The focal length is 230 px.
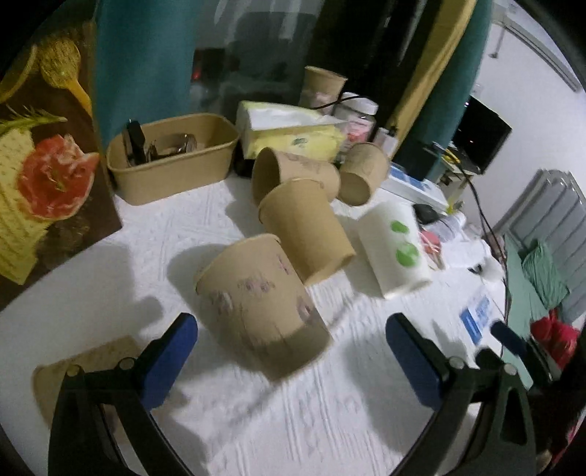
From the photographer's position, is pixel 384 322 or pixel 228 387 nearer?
pixel 228 387

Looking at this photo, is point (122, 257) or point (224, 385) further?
point (122, 257)

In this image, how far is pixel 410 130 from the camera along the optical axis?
2.291ft

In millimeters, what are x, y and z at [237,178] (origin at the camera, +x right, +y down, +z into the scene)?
(-69, -93, 278)

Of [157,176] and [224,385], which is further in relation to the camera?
[157,176]

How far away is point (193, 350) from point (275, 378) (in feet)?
0.23

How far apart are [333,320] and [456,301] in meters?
0.20

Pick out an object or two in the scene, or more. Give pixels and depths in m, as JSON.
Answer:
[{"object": "printed cup", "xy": [256, 304], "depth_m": 0.123}, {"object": "desk", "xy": [293, 420], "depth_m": 0.133}]

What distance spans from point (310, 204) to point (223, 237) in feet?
0.31

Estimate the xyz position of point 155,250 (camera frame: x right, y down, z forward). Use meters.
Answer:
(-0.131, 0.000, 0.190)

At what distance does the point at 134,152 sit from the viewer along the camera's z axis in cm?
21.4

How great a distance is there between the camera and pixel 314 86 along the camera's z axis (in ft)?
0.99

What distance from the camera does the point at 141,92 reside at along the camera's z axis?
0.578 feet

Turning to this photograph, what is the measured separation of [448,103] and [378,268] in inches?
31.80

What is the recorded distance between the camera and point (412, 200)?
34.5 centimetres

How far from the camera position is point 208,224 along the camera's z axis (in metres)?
0.23

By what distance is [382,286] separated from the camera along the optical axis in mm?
203

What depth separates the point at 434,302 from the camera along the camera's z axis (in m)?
0.23
